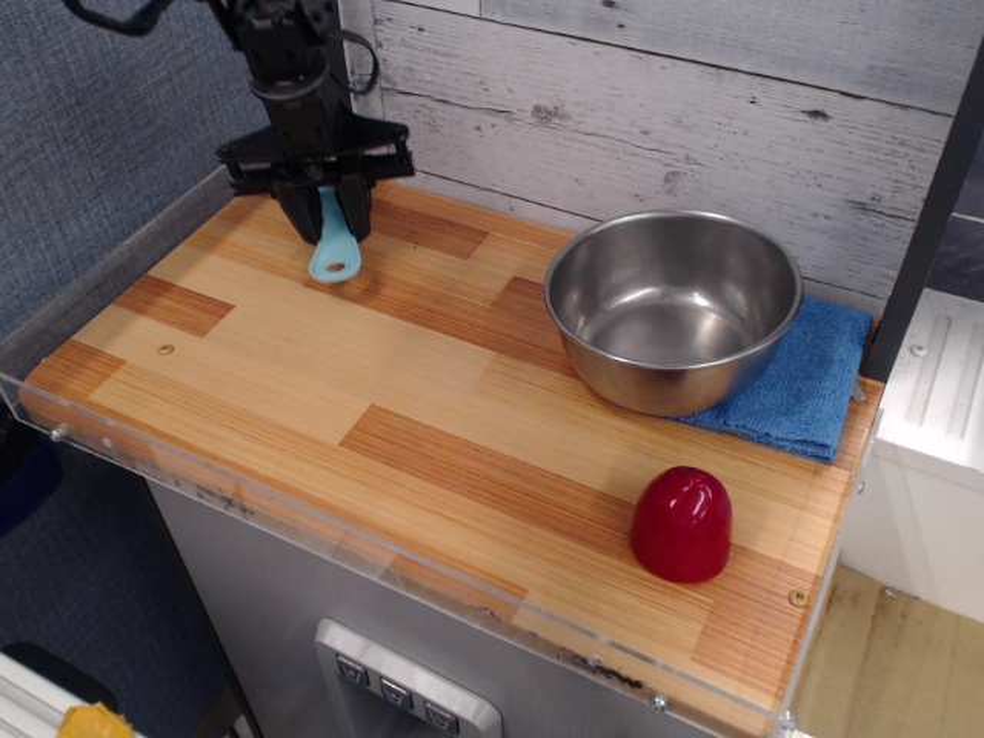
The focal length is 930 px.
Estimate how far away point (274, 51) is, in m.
0.436
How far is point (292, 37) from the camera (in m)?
0.430
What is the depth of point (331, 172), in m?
0.509
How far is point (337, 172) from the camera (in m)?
0.509
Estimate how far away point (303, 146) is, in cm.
48.4
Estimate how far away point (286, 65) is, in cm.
44.3
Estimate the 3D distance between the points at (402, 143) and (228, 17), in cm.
10.5
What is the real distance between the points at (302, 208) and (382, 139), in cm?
6.2
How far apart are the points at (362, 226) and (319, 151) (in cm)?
5.8
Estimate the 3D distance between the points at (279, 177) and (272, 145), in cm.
1.7
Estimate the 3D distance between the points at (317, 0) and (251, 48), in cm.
3.8
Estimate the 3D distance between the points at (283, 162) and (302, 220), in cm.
4.1
